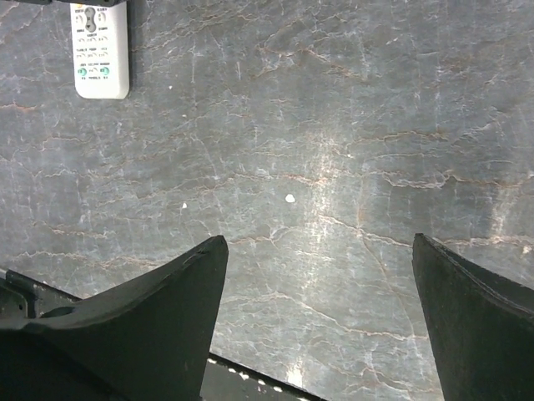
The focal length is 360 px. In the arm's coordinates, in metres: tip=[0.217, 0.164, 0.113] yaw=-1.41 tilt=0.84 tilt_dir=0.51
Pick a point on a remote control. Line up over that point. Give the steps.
Remote control: at (98, 22)
Going straight down, the gripper lands at: (374, 211)
Gap right in the image ≈ -0.214 m
Gap up in the image ≈ 0.143 m
Image right, in the arm's axes = (cos(yaw), sin(yaw)) = (cos(-1.41), sin(-1.41)) = (0.160, -0.987)
Image up, in the arm's axes = (-sin(yaw), cos(yaw)) = (0.987, 0.160)
Move = gap right * image right + gap up * image up = -0.214 * (0.160, -0.987) + 0.143 * (0.987, 0.160) = (0.107, 0.234) m
Target = tip + move = (0.217, 0.164) + (0.107, 0.234) = (0.324, 0.398) m
Distance to move = sqrt(0.107^2 + 0.234^2) = 0.257 m
Lined up to begin with (within 0.02 m)? 0.257 >= 0.02, so no
